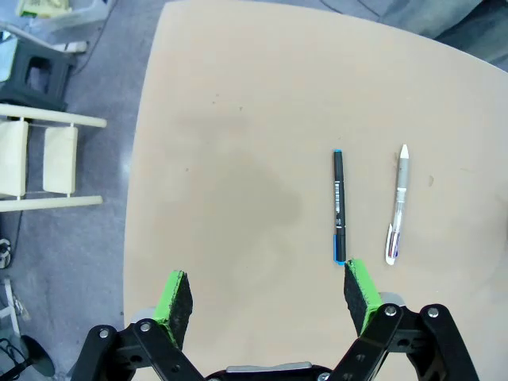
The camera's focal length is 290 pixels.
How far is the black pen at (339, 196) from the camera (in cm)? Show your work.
Real span: about 13.2 cm
Endpoints: (339, 150), (340, 264)
Span in pixels = sqrt((340 - 339)^2 + (264 - 150)^2) = 114 px
Distance from the camera = focal length * real span / span in pixels = 290 * 13.2 / 114 = 33.6 cm
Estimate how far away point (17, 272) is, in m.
1.424
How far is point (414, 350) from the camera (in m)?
0.086
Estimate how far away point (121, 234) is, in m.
1.303
